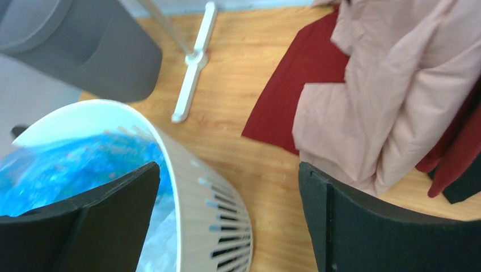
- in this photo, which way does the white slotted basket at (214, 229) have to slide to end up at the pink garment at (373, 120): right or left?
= right
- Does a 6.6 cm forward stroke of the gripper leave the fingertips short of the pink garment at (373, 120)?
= Yes
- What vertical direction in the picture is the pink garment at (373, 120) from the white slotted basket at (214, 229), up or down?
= up
